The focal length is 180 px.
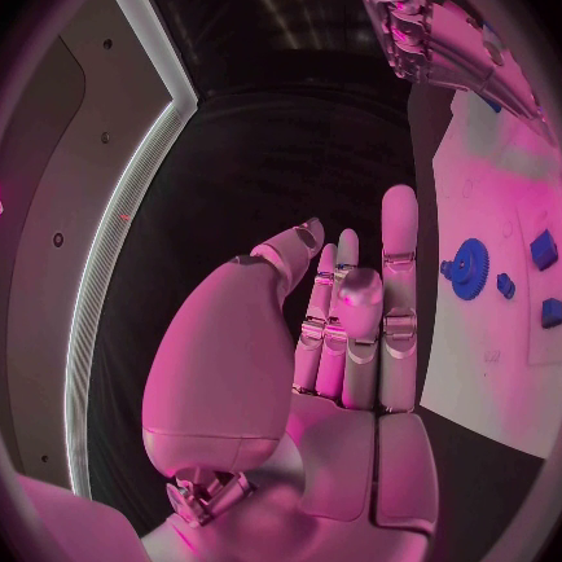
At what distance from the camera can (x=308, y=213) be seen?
26.44 inches

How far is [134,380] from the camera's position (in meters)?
0.69

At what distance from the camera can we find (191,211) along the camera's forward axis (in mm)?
867

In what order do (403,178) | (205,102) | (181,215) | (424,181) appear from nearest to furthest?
(424,181) → (403,178) → (181,215) → (205,102)

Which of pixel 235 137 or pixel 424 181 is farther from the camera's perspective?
pixel 235 137

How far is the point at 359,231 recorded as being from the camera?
601 mm

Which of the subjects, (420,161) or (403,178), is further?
(403,178)

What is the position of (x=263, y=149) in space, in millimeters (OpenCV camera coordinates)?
(-91, -556, 830)

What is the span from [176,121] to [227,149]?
99.0 cm

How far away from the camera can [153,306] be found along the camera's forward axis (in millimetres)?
773

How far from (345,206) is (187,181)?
37.32 inches

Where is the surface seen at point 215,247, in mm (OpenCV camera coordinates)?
(-294, -121, 752)

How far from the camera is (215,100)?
3.961ft

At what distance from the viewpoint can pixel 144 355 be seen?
0.71 meters

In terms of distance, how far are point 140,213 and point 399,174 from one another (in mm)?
1660

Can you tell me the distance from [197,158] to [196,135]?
0.32 m

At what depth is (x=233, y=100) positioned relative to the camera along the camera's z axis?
3.589 ft

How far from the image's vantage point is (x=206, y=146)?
1.01m

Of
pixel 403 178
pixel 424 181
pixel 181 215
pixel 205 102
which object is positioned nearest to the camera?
pixel 424 181

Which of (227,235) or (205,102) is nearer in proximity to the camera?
(227,235)

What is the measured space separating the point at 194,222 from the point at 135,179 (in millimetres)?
923

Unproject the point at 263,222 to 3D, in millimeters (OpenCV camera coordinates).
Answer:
(-73, -198, 717)

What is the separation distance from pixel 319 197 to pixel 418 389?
625mm
